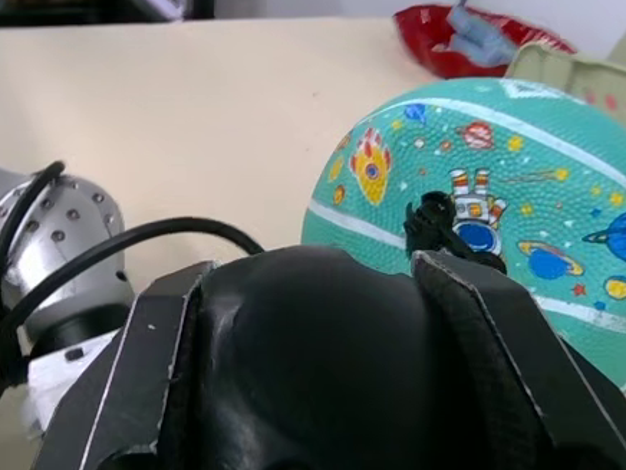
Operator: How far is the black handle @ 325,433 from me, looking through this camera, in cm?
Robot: 6.5 cm, roughly.
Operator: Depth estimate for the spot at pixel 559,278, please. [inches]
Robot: Estimated at 8.5 in.
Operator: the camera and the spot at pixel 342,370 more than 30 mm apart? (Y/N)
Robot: Y
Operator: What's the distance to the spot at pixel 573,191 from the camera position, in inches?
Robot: It's roughly 8.4 in from the lens.
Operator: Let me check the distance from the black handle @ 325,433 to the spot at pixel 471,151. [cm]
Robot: Around 18.1 cm, point to point.
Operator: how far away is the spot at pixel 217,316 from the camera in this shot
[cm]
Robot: About 7.4 cm.
